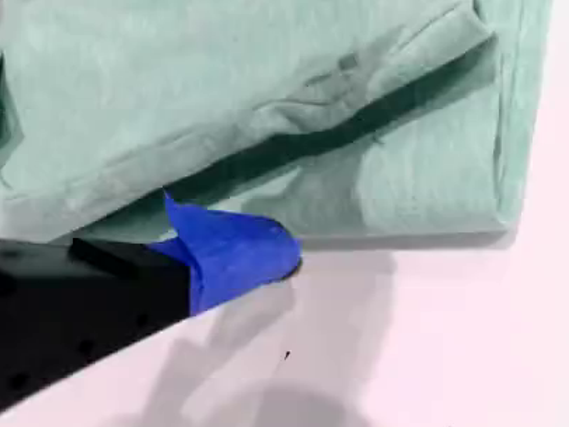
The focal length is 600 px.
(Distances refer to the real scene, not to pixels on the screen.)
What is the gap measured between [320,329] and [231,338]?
0.029 meters

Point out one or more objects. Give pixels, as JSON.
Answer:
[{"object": "shirt", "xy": [304, 63]}]

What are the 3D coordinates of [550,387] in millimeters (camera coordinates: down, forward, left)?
(40, 118, -55)

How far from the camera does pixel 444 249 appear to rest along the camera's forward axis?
139 millimetres

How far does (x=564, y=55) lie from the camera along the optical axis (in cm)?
13.3

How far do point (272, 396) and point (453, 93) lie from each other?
0.097 metres

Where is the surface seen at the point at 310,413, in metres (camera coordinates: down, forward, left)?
(0.055, 0.150, -0.007)

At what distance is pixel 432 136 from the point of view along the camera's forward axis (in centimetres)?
14.1

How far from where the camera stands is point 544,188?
12.9cm

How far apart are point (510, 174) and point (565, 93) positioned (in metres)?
0.023

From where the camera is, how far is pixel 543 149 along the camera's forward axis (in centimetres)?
13.1

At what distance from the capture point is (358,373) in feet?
0.475

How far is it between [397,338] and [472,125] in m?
0.058

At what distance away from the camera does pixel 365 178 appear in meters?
0.149

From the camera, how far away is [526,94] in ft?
0.440
